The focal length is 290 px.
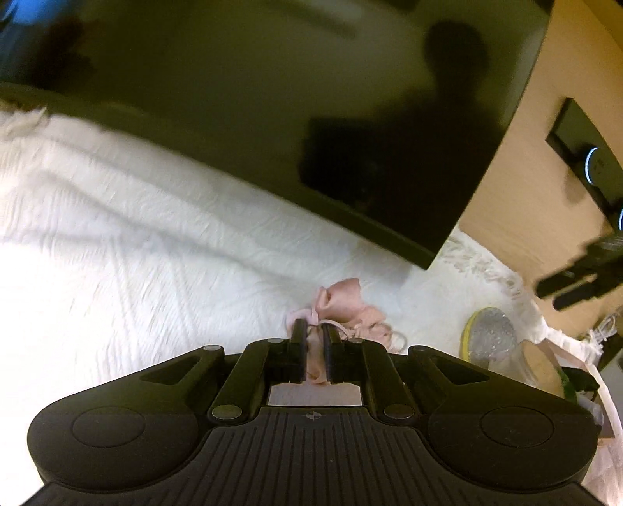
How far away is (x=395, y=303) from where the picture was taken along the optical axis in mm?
288

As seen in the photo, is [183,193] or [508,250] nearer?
[183,193]

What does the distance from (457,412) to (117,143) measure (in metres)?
0.359

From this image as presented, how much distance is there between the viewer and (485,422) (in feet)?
0.159

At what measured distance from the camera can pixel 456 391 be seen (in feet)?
0.202

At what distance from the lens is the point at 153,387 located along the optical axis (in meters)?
0.062

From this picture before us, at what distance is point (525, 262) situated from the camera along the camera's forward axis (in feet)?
1.326

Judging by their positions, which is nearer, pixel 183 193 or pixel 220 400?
pixel 220 400

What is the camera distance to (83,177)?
20.1cm

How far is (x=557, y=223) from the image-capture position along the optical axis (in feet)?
1.176

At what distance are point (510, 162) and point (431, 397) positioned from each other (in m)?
0.424

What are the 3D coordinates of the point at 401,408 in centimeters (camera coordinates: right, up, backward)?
(2.1, -3.5, -6.0)

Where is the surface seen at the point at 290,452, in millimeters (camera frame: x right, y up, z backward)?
(-4, -37, -46)

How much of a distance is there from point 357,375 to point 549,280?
30.0 centimetres

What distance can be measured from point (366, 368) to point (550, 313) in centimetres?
58.1

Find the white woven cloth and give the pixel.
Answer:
(136,272)

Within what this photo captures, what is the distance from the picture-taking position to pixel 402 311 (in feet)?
0.934
